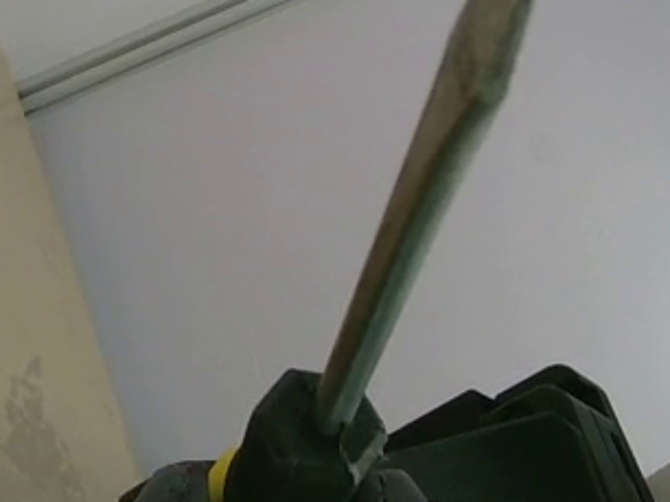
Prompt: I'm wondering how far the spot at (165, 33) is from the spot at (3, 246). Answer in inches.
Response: 14.1 in

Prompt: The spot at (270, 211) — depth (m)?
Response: 0.835 m

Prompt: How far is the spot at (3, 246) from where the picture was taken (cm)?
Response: 60.1 cm

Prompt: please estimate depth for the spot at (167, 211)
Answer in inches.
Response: 33.1 in

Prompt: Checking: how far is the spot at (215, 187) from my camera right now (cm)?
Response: 84.5 cm

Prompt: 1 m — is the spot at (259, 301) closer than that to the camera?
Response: yes

